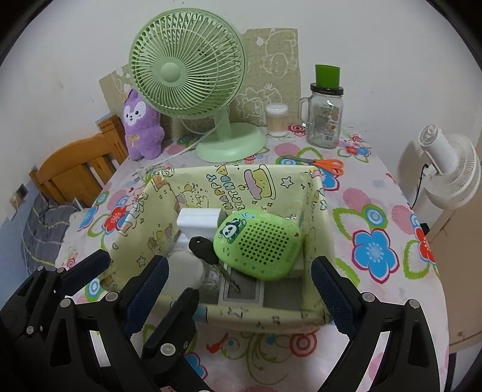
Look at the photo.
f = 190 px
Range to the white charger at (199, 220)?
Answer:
Approx. 218 mm
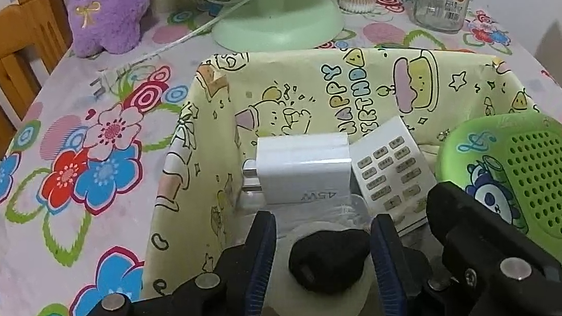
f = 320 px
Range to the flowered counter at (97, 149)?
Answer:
Approx. 256 mm
